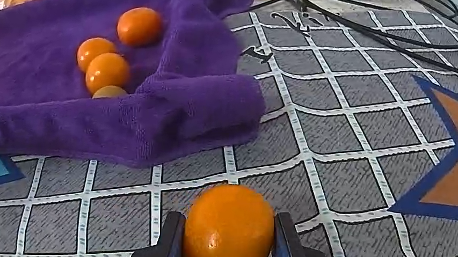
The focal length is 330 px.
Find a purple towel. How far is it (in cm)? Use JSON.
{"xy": [14, 66], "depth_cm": 28.3}
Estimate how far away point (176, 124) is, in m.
0.18
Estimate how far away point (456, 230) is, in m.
0.14
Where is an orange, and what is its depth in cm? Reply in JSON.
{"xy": [229, 221], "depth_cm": 10.2}
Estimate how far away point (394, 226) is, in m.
0.15
